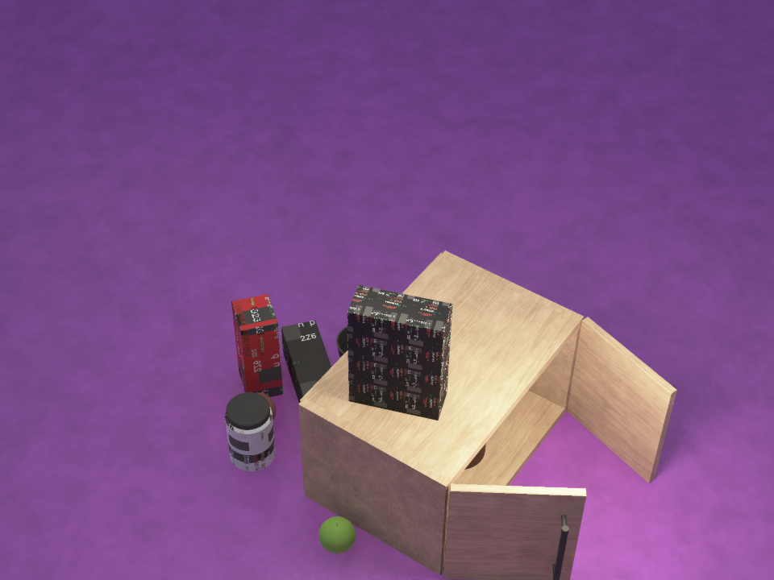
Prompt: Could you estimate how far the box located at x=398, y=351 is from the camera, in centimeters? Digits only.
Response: 204

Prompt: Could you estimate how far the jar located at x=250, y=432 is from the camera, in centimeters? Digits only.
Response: 229

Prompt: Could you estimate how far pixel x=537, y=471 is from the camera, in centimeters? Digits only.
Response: 238

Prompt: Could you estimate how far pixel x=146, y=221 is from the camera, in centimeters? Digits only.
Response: 283

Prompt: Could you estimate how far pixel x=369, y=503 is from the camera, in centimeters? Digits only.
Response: 222

